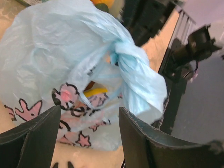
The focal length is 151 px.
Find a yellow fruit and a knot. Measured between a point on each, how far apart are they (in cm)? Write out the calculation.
Yellow fruit: pixel (95, 91), depth ≈ 24.8 cm
Knot: pixel (128, 56), depth ≈ 18.7 cm
Offset in the image plane ≈ 6.3 cm
Depth offset = 24.8 − 18.7 = 6.1 cm
Total distance = √(offset in the image plane² + depth offset²) = √(6.3² + 6.1²) = 8.8 cm
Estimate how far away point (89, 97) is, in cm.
24.3
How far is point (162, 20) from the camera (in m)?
0.212
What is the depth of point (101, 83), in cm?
24.3
